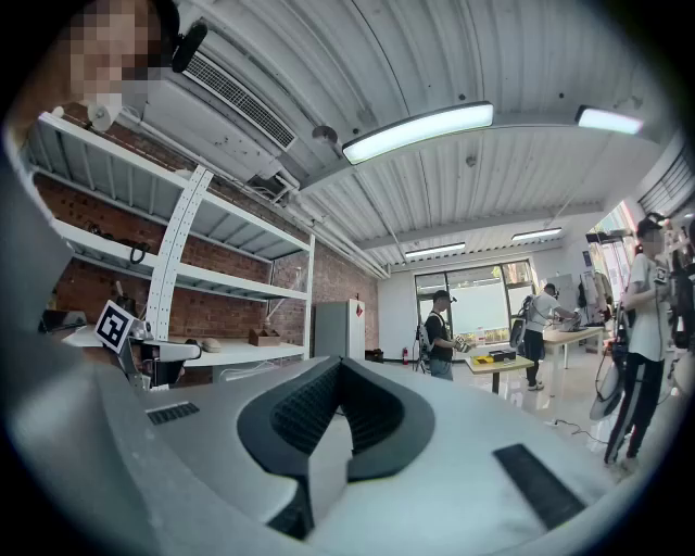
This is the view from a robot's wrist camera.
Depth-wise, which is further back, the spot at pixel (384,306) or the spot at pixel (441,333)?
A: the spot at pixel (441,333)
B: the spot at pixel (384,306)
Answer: B
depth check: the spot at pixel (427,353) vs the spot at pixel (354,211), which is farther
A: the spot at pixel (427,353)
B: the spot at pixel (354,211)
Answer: B
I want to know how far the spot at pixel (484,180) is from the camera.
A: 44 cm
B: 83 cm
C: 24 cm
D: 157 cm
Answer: D
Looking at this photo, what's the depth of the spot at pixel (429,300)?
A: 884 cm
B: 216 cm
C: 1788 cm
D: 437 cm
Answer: D
